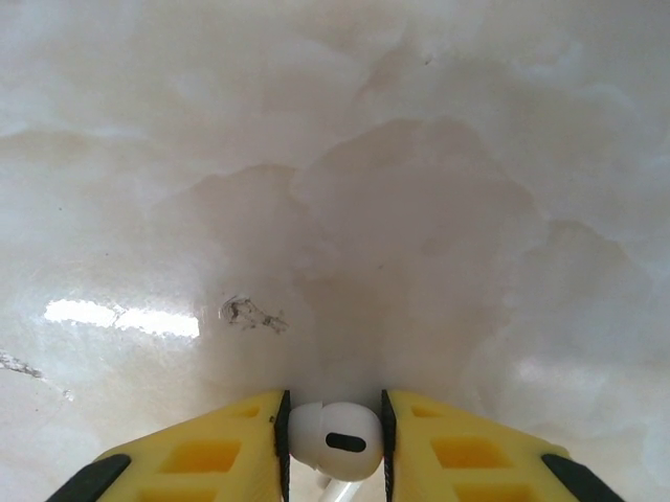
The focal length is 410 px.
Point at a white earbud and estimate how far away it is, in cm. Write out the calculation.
Location: (333, 438)
Edges: (336, 403), (336, 478)
Size in the image = 478 - 403 = 75 px
True size ~ 1.5 cm
Depth = focal length * true size / size in the image = 410 * 1.5 / 75 = 8.2 cm
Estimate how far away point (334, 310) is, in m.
0.086
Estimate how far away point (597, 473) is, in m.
0.102
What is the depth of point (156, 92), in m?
0.071
